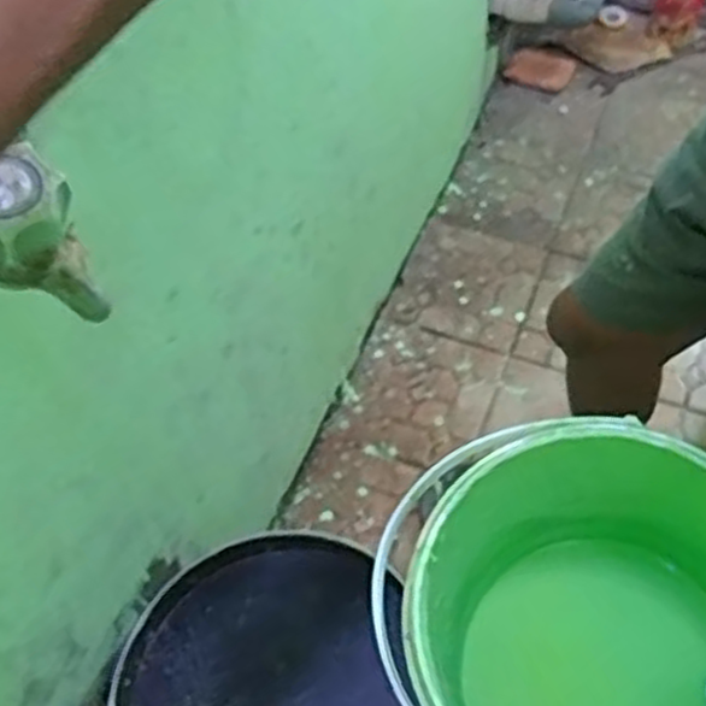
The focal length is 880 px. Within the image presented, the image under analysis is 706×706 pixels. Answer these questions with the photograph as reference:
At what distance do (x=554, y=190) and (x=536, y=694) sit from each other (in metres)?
1.00

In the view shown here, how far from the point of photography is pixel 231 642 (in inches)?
34.83

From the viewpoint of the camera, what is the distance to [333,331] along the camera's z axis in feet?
3.71

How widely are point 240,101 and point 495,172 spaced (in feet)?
2.45

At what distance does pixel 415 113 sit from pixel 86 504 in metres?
0.73

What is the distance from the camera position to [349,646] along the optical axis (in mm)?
873

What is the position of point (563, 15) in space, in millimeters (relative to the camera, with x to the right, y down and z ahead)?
(333, -536, 1360)

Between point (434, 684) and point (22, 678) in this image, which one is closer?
point (434, 684)

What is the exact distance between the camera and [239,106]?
756mm

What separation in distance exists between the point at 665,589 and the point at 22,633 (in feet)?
1.53

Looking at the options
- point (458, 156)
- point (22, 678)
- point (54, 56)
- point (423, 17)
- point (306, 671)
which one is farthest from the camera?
point (458, 156)

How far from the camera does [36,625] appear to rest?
2.314 feet

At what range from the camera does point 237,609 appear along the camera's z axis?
2.946 feet

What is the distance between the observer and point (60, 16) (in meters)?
0.29

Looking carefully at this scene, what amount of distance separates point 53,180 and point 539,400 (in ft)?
2.97

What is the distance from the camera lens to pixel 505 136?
1458mm

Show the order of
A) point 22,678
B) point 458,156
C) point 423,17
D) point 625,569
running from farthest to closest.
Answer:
point 458,156 > point 423,17 > point 22,678 > point 625,569

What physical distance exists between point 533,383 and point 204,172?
0.64 m

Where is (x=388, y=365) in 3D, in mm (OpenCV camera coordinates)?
(53, 17, 1266)

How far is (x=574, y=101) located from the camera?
1491 mm

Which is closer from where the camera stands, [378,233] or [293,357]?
[293,357]

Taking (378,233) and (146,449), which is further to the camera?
(378,233)

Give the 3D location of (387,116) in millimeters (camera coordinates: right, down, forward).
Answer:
(44, -297, 1102)
